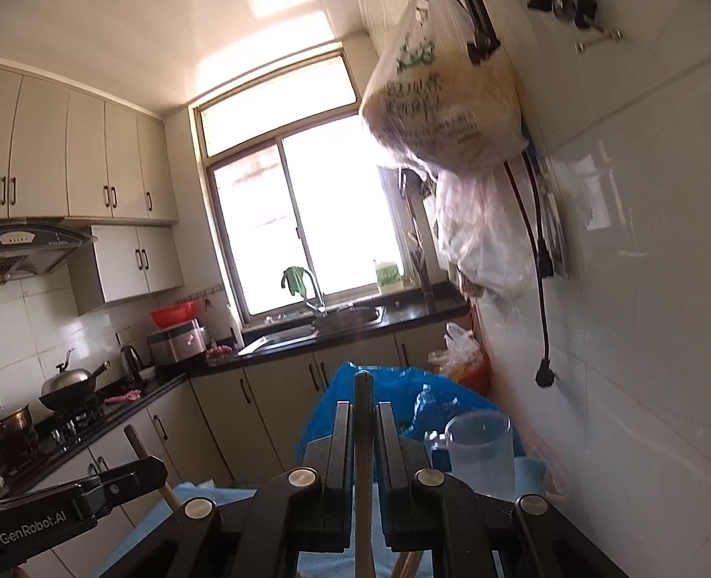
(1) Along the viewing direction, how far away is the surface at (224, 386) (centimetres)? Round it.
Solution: In this image, the depth of the surface at (224, 386) is roughly 155 centimetres.
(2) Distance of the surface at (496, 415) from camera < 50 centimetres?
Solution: Yep
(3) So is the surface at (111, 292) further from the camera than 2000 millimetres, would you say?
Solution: Nope
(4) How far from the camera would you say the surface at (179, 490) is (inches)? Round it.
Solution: The surface at (179, 490) is at a depth of 22 inches.
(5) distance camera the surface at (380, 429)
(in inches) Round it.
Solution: The surface at (380, 429) is at a depth of 4 inches.
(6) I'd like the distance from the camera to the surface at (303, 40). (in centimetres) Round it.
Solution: The range from the camera to the surface at (303, 40) is 177 centimetres.
